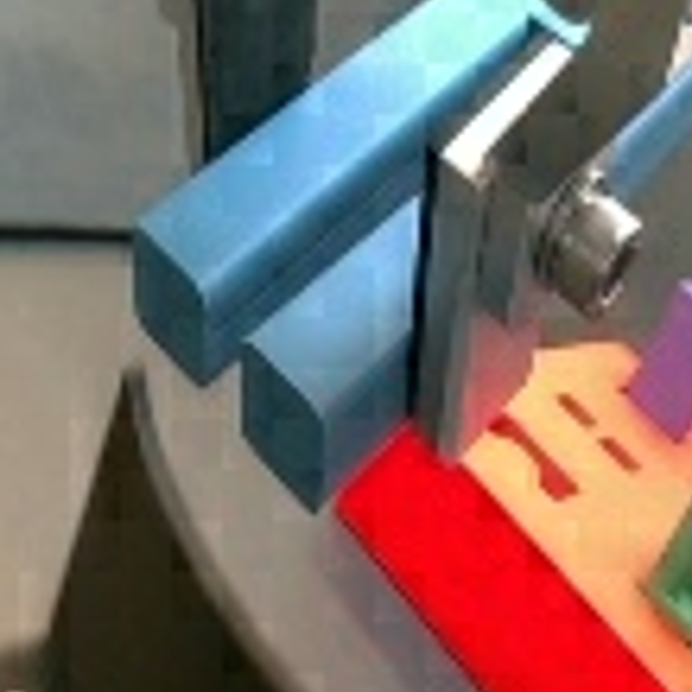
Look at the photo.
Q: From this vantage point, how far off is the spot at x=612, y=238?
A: 110 millimeters.
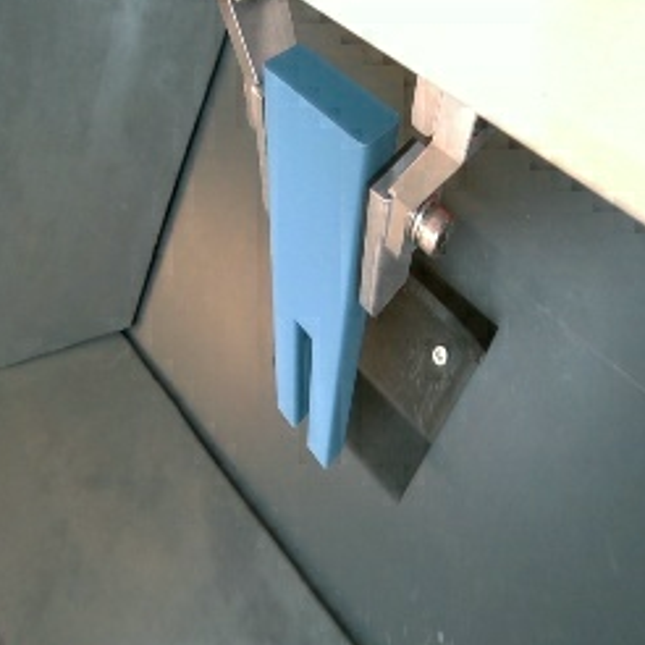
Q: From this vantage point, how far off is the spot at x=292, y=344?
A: 189 millimeters.
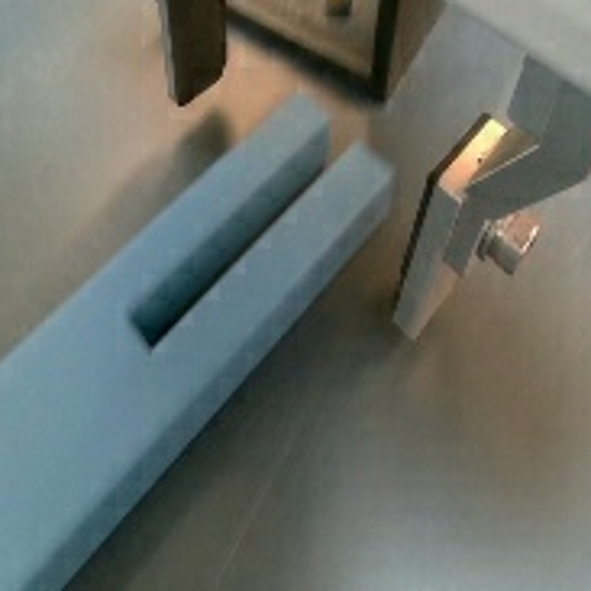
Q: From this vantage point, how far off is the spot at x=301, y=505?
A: 121 millimeters.
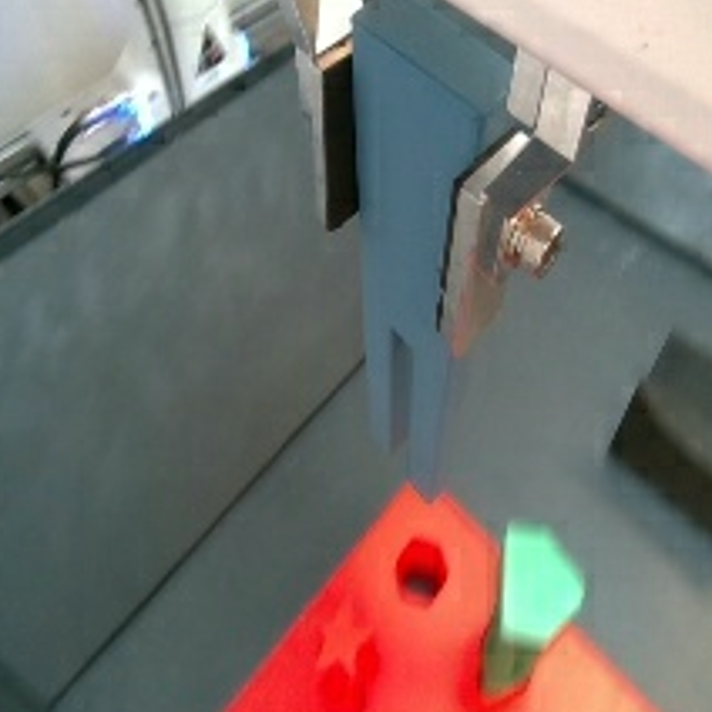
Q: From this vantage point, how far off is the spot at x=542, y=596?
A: 244 millimeters.
